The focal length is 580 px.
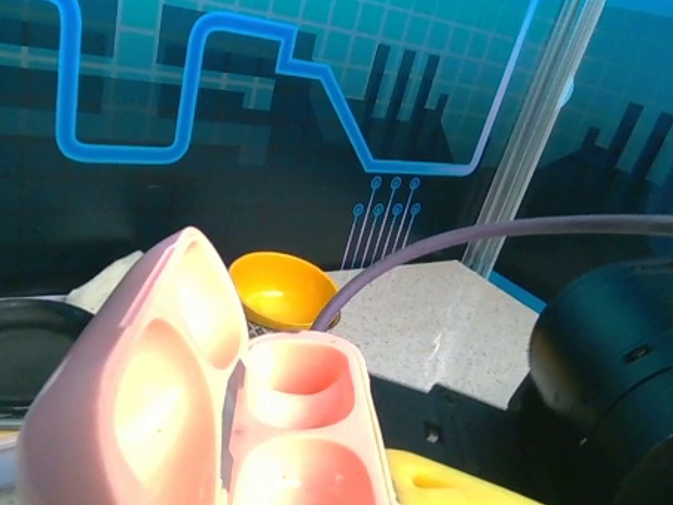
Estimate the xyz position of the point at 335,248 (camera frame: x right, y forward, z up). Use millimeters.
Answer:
(-3, 791, 5)

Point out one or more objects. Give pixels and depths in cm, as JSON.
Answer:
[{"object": "open salmon-pink plastic charging case", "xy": [266, 480], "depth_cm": 6.7}]

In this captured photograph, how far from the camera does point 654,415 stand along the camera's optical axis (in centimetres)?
11.9

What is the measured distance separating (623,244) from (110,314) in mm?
865

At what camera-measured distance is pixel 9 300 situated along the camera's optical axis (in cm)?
49.0

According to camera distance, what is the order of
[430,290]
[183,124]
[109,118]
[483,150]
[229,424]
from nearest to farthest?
[229,424] → [109,118] → [183,124] → [430,290] → [483,150]

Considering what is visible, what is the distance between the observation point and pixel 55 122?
50.2 centimetres

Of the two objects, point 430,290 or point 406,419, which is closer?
point 406,419

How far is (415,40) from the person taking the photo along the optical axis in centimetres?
71.1

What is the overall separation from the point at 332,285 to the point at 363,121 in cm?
24.3

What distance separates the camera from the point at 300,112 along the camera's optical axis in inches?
25.90

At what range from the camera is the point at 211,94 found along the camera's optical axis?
582mm

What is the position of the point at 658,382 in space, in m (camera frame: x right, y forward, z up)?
(0.068, 0.125, -0.027)

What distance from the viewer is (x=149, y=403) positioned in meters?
0.061

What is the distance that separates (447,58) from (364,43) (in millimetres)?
140

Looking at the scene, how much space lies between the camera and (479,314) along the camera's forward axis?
0.790 metres

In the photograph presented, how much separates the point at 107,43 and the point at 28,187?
0.488ft

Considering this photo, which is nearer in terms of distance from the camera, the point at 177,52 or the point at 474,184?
the point at 177,52
